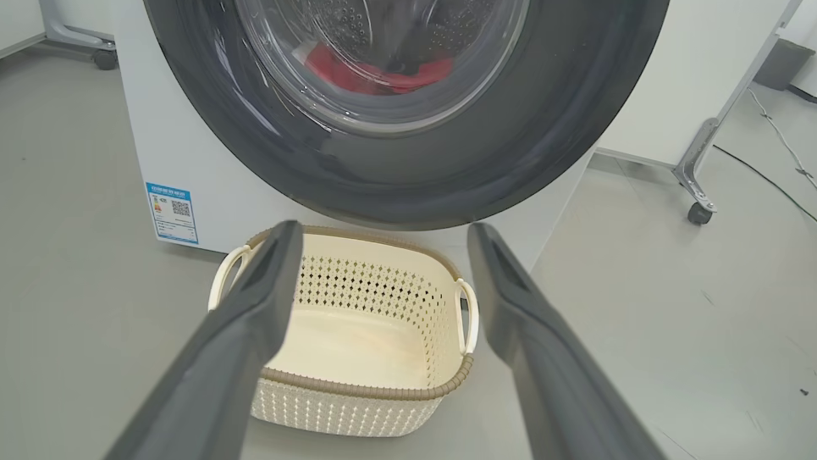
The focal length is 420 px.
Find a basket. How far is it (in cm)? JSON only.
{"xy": [363, 361], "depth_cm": 59.0}
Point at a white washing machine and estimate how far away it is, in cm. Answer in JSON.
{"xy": [389, 22], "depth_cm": 49.3}
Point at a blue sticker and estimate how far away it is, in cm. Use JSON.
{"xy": [172, 202], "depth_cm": 60.7}
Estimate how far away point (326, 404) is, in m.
0.42
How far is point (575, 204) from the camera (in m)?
1.05
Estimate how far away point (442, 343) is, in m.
0.54
